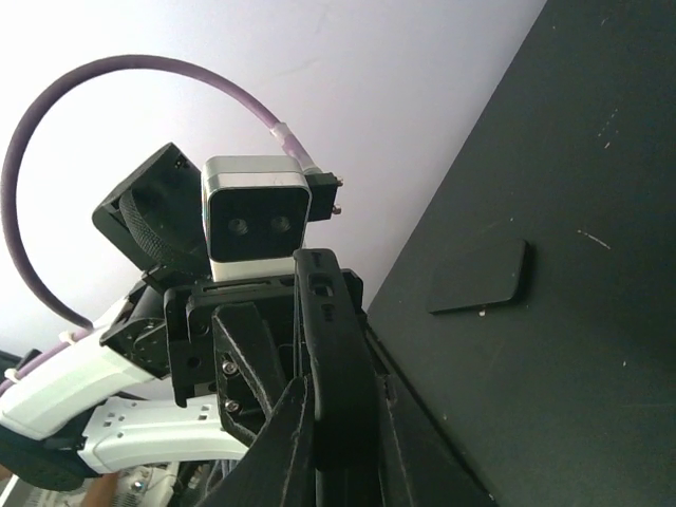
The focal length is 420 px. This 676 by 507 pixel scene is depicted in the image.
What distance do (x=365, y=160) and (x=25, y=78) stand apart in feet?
1.646

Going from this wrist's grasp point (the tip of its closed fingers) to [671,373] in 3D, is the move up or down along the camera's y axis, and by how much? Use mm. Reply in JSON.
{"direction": "down", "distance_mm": 42}

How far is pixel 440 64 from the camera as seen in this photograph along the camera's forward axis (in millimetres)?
675

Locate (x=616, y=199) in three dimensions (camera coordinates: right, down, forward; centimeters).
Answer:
(24.3, -4.8, 35.2)

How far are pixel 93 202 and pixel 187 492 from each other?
1001mm

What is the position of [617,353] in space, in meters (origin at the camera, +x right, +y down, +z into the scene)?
(0.204, 0.071, 0.294)

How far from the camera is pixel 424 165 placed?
0.714 meters

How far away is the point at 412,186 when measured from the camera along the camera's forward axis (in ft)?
2.360

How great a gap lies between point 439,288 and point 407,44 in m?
0.401

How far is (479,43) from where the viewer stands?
67.9 centimetres

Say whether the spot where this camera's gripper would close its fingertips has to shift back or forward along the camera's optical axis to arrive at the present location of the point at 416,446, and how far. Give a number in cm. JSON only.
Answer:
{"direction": "back", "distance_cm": 3.4}

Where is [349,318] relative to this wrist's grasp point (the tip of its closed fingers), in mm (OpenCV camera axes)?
(1, -18, 4)

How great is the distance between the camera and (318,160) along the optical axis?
677 mm

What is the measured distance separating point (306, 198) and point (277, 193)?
0.52 inches

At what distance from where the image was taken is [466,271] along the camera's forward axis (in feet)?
1.610

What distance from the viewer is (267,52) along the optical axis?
619 millimetres

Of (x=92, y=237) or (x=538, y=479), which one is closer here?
(x=538, y=479)

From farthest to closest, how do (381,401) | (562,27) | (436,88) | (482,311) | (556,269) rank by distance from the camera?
(436,88), (562,27), (482,311), (556,269), (381,401)

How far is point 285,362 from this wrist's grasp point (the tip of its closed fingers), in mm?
77

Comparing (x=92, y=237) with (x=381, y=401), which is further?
(x=92, y=237)

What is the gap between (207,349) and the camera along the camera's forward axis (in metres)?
0.195

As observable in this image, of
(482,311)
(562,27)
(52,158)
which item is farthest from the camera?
(52,158)

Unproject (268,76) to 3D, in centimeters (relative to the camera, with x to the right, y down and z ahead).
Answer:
(-9.9, -27.2, 62.8)

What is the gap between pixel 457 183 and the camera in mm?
609

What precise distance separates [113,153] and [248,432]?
1.868 feet

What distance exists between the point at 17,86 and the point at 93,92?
95 millimetres

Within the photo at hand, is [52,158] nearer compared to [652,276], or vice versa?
[652,276]
